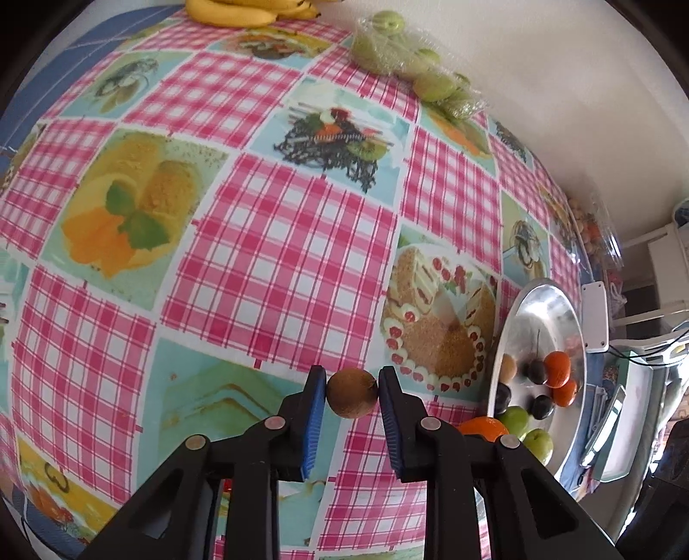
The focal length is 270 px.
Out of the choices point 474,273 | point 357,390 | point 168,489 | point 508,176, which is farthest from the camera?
point 508,176

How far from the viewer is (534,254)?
268mm

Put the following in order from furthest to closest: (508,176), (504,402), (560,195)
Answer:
(560,195) → (508,176) → (504,402)

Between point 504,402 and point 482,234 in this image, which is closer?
point 504,402

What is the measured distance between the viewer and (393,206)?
0.625 feet

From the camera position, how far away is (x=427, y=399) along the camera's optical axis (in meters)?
0.174

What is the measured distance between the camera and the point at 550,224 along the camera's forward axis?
30.5 centimetres

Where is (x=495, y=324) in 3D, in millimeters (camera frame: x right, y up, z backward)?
(133, -19, -215)

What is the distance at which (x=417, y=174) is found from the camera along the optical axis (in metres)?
0.209

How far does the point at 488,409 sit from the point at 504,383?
0.045 m

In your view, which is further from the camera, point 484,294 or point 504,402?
point 484,294

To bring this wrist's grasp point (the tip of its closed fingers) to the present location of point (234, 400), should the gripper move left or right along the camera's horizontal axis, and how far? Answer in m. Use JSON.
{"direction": "left", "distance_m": 0.062}

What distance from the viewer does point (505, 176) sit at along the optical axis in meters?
0.273

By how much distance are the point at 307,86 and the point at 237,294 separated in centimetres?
20.3

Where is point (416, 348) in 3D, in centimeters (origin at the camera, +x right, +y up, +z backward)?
(4.6, -3.1, -17.7)

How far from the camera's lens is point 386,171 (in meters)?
0.196

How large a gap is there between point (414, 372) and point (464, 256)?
110 mm

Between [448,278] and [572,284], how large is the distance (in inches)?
11.97

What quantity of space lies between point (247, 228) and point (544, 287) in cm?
26.5

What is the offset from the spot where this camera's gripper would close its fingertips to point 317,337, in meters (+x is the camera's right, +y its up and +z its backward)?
(-0.018, 0.015, -0.022)

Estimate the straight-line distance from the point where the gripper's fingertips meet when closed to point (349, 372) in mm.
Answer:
6

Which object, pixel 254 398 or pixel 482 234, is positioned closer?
pixel 254 398

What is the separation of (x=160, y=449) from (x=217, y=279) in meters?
0.106

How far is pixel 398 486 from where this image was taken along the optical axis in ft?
0.501

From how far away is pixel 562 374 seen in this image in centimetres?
20.4

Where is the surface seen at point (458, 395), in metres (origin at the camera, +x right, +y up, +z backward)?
(0.086, -0.071, -0.186)

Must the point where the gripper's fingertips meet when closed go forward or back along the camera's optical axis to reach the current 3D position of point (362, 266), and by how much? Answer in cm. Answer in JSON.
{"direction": "forward", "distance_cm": 4.2}
